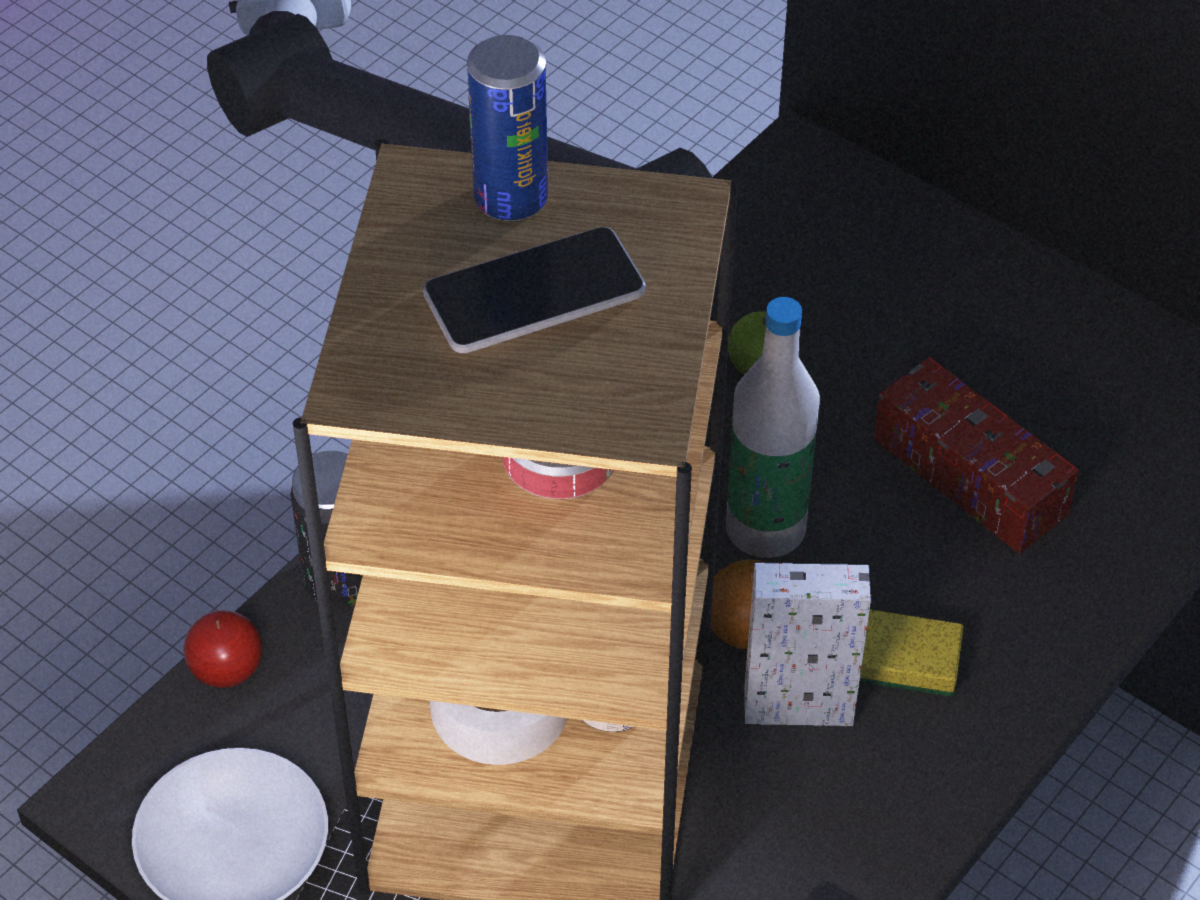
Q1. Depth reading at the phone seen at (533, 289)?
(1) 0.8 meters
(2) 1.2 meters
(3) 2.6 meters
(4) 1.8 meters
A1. 4

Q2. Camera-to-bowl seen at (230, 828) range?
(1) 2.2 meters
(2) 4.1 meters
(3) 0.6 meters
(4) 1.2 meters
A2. 1

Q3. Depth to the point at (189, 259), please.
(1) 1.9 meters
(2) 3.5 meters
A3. 2

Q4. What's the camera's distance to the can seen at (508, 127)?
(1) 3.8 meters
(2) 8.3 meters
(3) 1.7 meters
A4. 3

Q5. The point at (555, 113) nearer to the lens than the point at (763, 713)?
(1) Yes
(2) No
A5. 2

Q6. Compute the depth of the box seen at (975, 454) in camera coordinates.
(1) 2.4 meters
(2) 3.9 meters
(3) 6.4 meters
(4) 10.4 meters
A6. 1

